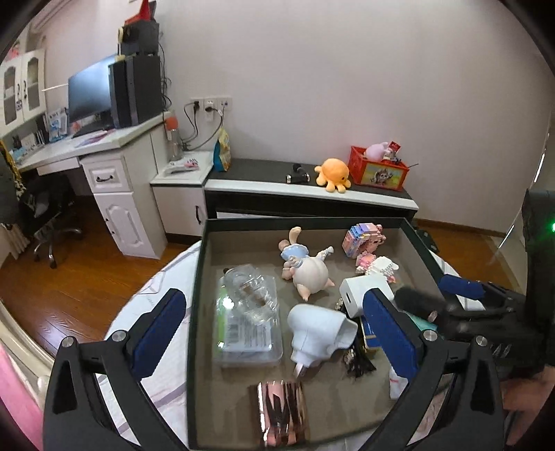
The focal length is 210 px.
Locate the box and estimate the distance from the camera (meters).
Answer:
[198,277], 0.188 meters

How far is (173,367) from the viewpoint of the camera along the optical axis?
0.158 metres

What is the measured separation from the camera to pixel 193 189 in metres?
0.985

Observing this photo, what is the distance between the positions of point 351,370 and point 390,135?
1386 mm

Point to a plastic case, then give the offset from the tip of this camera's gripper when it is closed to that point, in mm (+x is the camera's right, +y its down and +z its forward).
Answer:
(242, 332), offset (-25, 54, 35)

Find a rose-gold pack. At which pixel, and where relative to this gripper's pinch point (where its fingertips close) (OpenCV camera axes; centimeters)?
(281, 411), offset (0.7, 9.7, -1.8)

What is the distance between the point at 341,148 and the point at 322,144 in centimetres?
12.6

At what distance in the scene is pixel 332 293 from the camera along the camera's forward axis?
23.8cm

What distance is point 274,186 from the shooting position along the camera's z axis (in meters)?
1.027

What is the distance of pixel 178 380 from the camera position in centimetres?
15.0

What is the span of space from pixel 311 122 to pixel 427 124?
827 mm

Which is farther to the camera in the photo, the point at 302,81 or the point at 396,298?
the point at 302,81

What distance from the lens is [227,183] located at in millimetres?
1026

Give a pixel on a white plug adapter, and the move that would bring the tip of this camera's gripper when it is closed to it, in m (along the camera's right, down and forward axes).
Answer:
(317, 332), offset (0.036, 0.048, 0.023)

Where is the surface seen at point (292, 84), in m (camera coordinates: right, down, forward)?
(0.113, -0.788, 0.980)

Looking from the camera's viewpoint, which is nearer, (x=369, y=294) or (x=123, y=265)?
(x=369, y=294)

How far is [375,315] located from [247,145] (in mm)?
1270

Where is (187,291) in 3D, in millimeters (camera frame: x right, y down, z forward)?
(-99, 74, 228)

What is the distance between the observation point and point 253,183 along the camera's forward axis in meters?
1.036

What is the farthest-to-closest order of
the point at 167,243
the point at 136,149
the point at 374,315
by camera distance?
the point at 167,243 → the point at 136,149 → the point at 374,315

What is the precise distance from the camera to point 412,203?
1052mm
